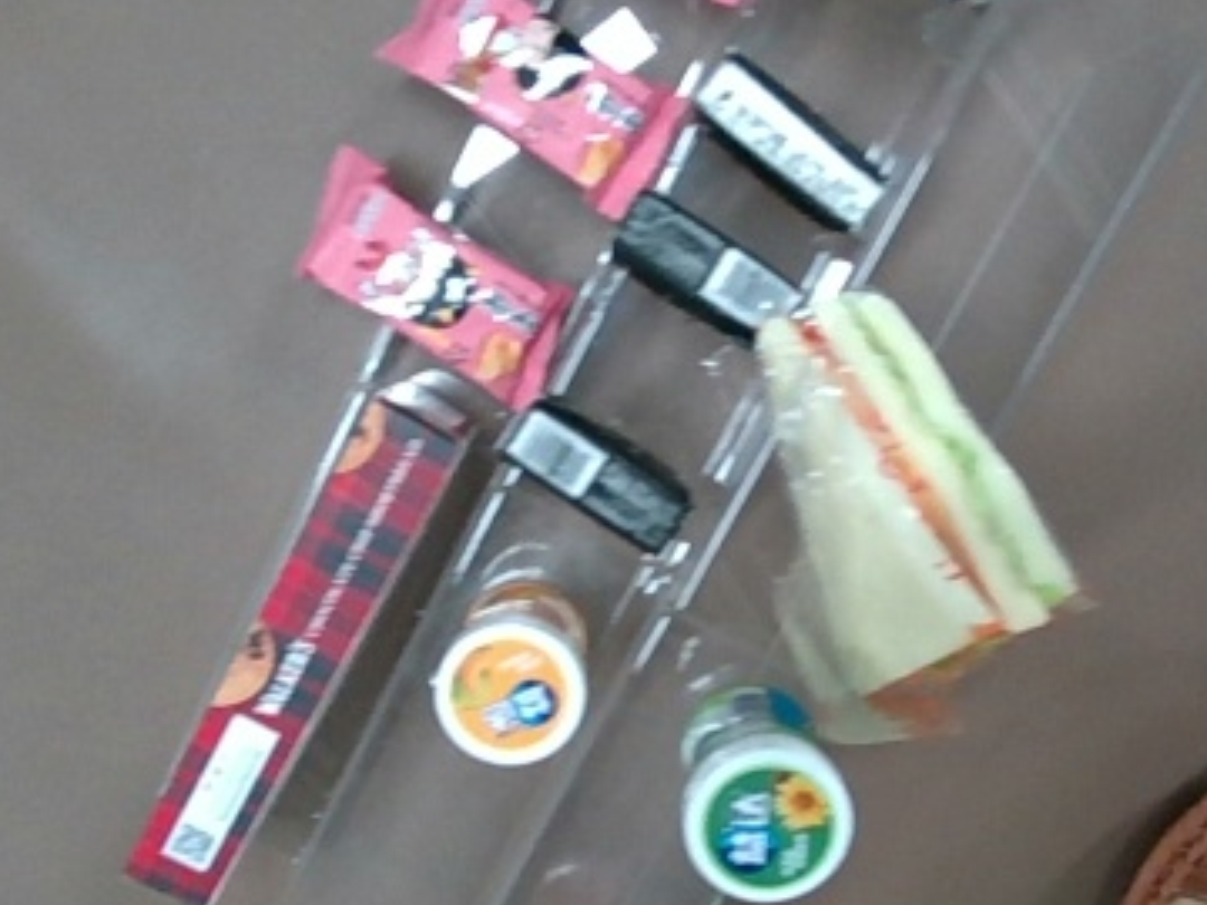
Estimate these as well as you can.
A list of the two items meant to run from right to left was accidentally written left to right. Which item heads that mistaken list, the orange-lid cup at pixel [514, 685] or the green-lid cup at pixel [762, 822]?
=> The orange-lid cup
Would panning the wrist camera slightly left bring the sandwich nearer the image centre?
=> No
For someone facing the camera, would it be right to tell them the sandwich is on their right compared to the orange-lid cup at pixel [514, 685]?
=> No
